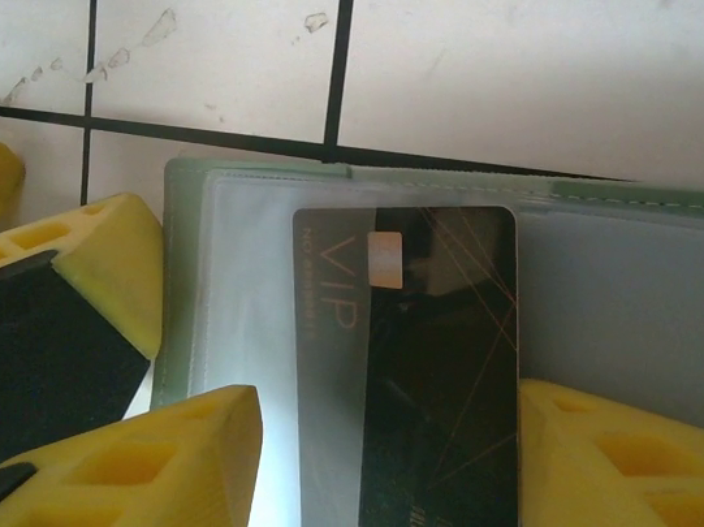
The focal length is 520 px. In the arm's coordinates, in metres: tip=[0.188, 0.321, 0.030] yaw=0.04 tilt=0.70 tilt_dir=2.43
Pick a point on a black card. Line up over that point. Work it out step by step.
Black card: at (437, 361)
Going straight down, the gripper lands at: (407, 395)
Offset right in the image ≈ 0.007 m
Offset up in the image ≈ 0.008 m
Image right, in the arm's axes = (cos(yaw), sin(yaw)) = (cos(0.04), sin(0.04)) = (0.999, 0.040)
Image up, in the arm's axes = (-sin(yaw), cos(yaw)) = (-0.040, 0.999)
Move = offset right · image right + offset up · image up = 0.007 · (0.999, 0.040) + 0.008 · (-0.040, 0.999) = (0.007, 0.008) m
Target = tip + move = (0.188, 0.321) + (0.007, 0.008) = (0.195, 0.329) m
Distance to move = √(0.007² + 0.008²) = 0.011 m
Lined up to begin with (within 0.02 m)? 0.011 < 0.02, so yes
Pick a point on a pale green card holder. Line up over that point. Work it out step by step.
Pale green card holder: at (685, 294)
Going straight down, the gripper lands at: (407, 395)
Offset right in the image ≈ 0.048 m
Offset up in the image ≈ 0.022 m
Image right, in the arm's axes = (cos(yaw), sin(yaw)) = (cos(0.04), sin(0.04)) = (0.999, 0.040)
Image up, in the arm's axes = (-sin(yaw), cos(yaw)) = (-0.040, 0.999)
Move = offset right · image right + offset up · image up = 0.048 · (0.999, 0.040) + 0.022 · (-0.040, 0.999) = (0.047, 0.024) m
Target = tip + move = (0.188, 0.321) + (0.047, 0.024) = (0.235, 0.345) m
Distance to move = √(0.047² + 0.024²) = 0.053 m
Lined up to begin with (within 0.02 m)? 0.053 ≥ 0.02, so no
